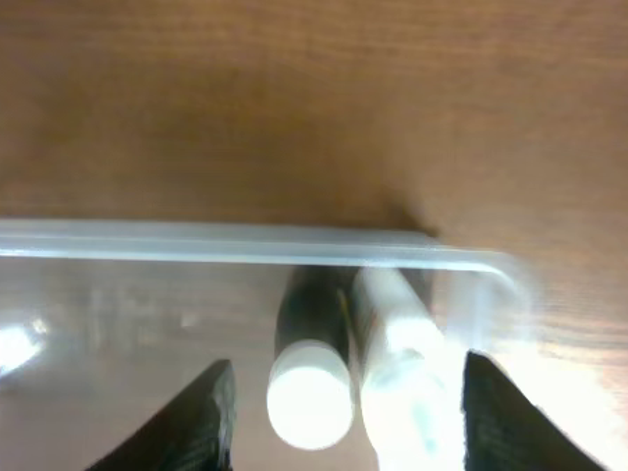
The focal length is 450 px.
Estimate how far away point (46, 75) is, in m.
0.249
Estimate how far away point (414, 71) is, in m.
0.253
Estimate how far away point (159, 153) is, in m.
0.257
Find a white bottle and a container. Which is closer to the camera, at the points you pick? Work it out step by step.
White bottle: pixel (411, 400), depth ≈ 15.4 cm
Container: pixel (120, 303), depth ≈ 27.0 cm
Comparison: 15.4 < 27.0
Answer: white bottle
